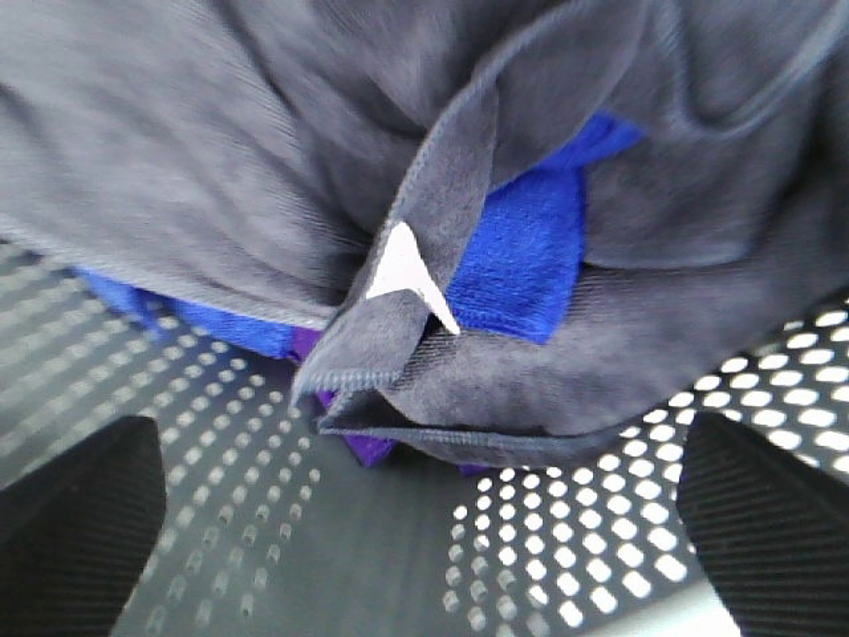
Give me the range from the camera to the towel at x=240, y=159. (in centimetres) About 22.0 cm.
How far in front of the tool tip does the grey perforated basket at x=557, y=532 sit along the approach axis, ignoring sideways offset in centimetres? About 7.0 cm.
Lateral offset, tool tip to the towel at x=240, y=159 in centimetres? Left: 5.9 cm.
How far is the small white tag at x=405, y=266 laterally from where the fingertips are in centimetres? Left: 0.4 cm.
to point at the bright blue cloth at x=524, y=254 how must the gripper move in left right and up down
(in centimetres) Right: 3.5 cm; up: 0.8 cm.
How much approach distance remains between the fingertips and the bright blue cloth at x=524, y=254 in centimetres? About 10.0 cm.
